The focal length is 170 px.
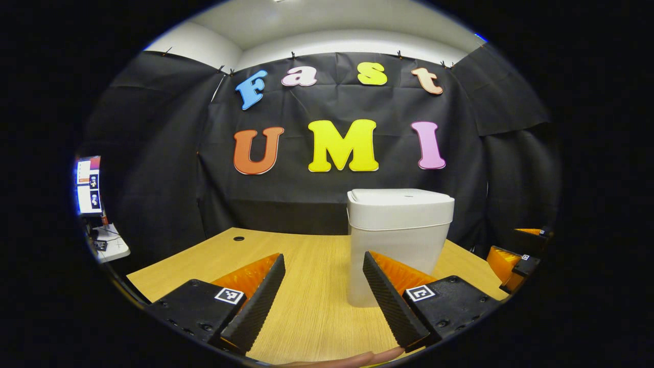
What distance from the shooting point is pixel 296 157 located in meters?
0.779

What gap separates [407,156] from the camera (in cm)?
71.7

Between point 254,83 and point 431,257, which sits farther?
point 254,83

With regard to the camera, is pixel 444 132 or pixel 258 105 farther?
pixel 258 105

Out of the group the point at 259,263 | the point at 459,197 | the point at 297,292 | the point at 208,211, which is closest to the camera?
the point at 259,263

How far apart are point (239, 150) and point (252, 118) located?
22.3cm

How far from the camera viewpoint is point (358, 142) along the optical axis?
2.469 ft

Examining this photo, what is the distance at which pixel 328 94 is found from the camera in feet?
2.505

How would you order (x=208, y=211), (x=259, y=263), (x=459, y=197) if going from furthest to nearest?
(x=208, y=211) → (x=459, y=197) → (x=259, y=263)

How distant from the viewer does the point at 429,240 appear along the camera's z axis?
22.4 centimetres

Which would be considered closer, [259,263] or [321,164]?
[259,263]

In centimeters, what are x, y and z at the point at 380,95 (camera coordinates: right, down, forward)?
(29.5, -57.3, 72.6)

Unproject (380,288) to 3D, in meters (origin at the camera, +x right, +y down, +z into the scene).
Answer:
(0.039, 0.082, 0.091)

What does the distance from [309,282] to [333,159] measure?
1.966 feet

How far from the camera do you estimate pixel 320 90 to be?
76.6 centimetres

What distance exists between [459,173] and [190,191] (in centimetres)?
146.2

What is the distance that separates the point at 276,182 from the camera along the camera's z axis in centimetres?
77.6

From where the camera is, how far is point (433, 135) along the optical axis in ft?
2.194

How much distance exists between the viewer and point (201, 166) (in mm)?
753

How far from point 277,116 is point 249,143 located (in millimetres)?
225

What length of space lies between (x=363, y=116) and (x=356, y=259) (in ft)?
2.476

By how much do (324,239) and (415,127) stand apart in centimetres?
77.4

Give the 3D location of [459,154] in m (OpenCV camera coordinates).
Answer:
(0.690, -0.195, 0.627)
